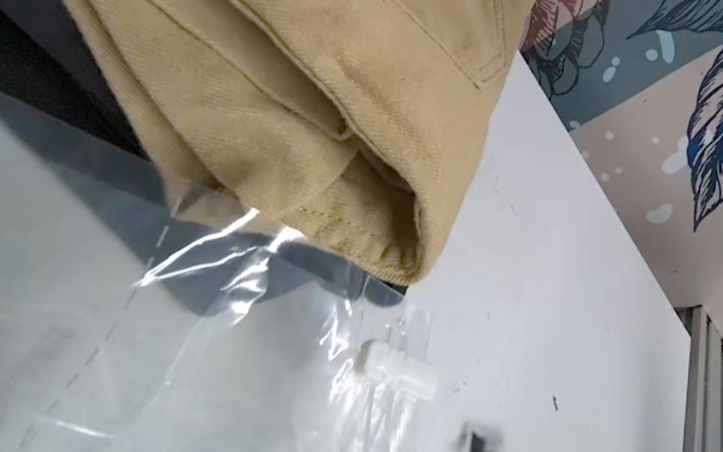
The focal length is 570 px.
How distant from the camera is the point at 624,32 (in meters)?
0.47

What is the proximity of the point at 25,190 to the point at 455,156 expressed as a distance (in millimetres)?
138

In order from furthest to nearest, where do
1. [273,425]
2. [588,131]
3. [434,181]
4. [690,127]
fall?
[588,131]
[690,127]
[273,425]
[434,181]

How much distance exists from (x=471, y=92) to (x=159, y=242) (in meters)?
0.13

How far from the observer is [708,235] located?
514mm

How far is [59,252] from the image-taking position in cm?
19.8

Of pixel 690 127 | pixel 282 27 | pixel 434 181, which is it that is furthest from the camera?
pixel 690 127

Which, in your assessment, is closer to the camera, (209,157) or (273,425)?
(209,157)

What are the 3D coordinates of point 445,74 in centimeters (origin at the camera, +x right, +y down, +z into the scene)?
(3.3, -5.6, 21.9)

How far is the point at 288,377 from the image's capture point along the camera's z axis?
23.4 centimetres

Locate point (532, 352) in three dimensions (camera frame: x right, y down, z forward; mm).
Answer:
(103, 69, 341)

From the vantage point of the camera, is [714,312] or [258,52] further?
[714,312]

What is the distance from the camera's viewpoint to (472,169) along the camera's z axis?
0.23m

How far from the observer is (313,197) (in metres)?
0.20

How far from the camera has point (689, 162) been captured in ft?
1.61

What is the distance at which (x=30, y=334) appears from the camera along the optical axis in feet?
0.61

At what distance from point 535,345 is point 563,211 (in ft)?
0.40

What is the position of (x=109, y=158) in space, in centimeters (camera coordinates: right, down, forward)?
(-8.4, -2.3, 21.6)

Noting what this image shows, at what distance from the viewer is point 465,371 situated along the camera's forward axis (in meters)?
0.30

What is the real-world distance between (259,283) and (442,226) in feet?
0.25

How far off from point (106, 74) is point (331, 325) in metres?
0.12

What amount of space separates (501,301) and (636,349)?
166 mm

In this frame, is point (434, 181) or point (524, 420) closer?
point (434, 181)
